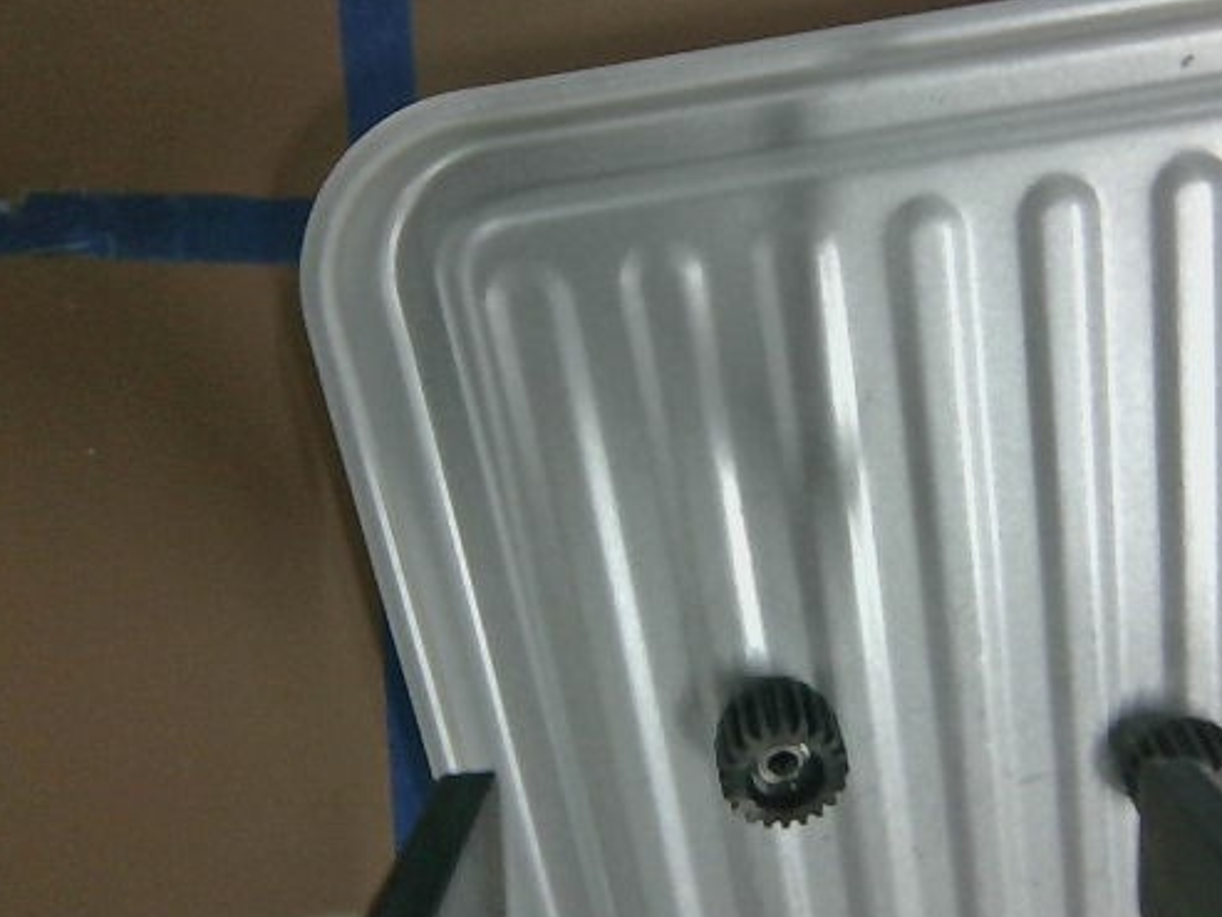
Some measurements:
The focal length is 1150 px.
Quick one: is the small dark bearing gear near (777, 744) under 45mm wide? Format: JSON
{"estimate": true}
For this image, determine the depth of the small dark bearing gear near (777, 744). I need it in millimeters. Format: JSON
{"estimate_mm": 187}
